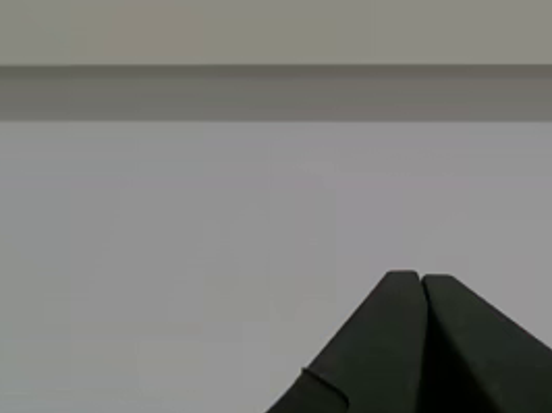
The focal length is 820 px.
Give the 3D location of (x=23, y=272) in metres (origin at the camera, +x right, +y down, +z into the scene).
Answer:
(-0.156, 0.041, 0.525)

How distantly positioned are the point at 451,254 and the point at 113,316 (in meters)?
0.217

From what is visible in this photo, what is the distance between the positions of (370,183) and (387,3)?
0.122 meters

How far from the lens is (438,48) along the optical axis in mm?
381

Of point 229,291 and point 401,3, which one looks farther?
point 229,291

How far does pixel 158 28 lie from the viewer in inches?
15.45

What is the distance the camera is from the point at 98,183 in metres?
0.486

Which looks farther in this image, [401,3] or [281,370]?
[281,370]

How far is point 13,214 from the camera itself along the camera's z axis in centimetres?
50.5

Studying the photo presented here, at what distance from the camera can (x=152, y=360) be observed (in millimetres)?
545

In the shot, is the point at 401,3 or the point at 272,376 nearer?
the point at 401,3

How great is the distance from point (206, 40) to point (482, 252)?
8.06 inches

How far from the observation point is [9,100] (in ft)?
1.539

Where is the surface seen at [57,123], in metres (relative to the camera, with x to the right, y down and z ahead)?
(-0.124, -0.048, 0.472)

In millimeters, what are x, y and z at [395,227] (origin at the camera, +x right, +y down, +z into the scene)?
(70, 12, 475)

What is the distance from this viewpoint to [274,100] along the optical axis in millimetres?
447

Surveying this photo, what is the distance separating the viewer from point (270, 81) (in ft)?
1.450

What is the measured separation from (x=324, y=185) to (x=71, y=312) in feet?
0.618

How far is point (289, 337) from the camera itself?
52.2 centimetres

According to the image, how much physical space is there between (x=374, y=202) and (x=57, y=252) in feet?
0.648

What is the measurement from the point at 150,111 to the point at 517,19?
0.678 ft
